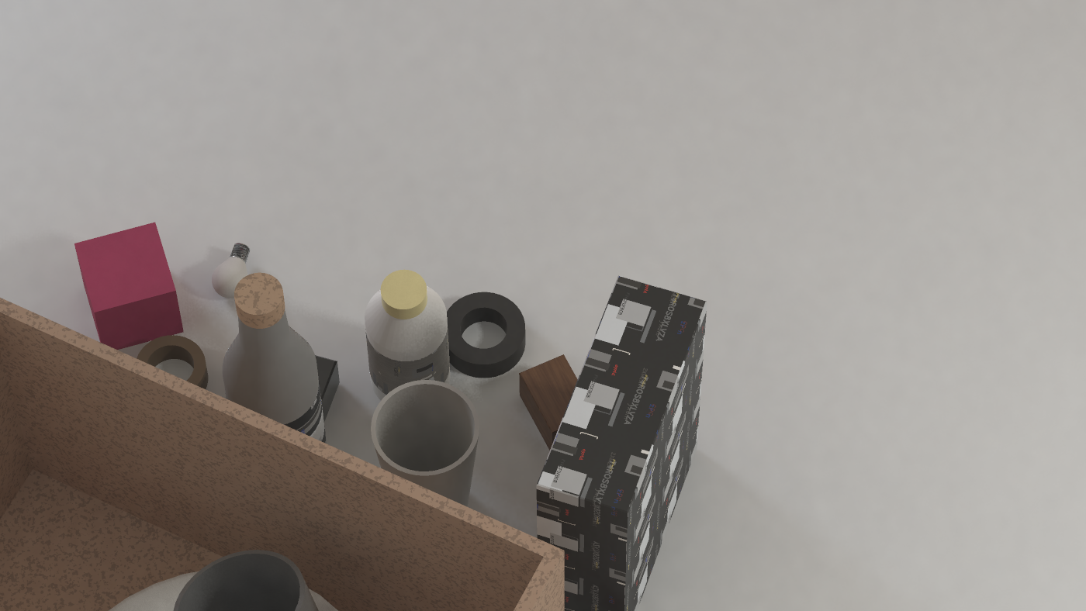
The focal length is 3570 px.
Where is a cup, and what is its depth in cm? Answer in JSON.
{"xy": [428, 436], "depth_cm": 233.3}
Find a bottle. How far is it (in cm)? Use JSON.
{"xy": [406, 333], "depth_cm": 232.3}
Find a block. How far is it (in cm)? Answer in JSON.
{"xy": [129, 287], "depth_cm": 238.4}
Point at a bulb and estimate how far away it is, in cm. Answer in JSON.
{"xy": [231, 271], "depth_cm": 242.6}
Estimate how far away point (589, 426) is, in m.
2.170
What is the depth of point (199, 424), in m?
2.182
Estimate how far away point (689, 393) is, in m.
2.264
